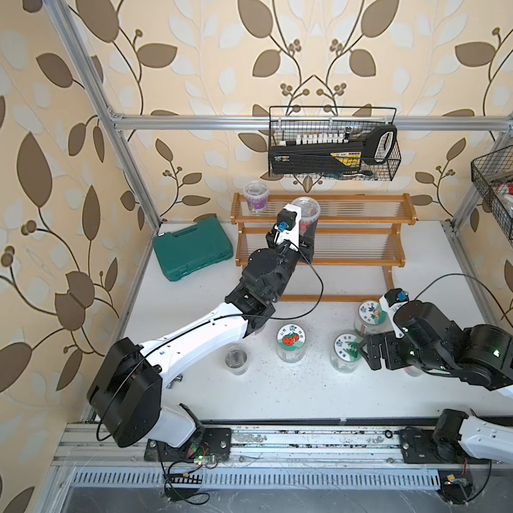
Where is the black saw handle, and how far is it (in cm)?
(375, 133), 84.0 cm
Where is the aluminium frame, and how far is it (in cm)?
(114, 126), 93.7 cm
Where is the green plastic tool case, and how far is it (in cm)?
(184, 252), 110.4 cm
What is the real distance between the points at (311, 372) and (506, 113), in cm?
94.2
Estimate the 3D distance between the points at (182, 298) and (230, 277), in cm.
17.1
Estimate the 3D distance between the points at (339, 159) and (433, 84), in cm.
33.9
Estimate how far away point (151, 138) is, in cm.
99.6
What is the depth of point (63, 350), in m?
0.778
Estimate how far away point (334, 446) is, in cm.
76.8
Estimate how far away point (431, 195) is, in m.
1.169
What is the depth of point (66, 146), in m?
0.779
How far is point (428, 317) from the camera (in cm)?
48.0
